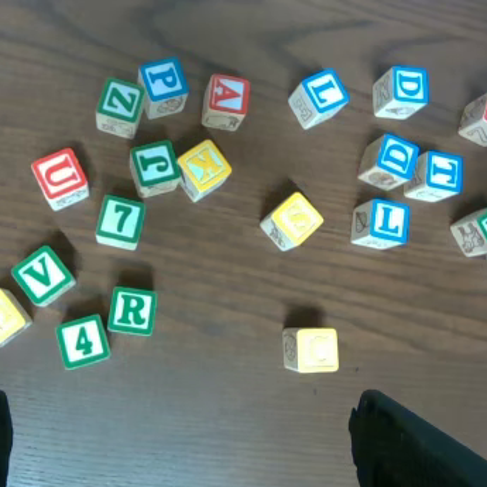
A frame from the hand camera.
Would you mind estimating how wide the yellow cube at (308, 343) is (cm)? About 3.8 cm
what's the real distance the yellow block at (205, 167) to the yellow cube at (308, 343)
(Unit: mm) About 145 mm
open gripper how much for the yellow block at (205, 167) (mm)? About 31 mm
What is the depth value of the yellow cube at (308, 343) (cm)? About 32.4 cm
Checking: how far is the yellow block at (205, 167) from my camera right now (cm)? About 33.2 cm
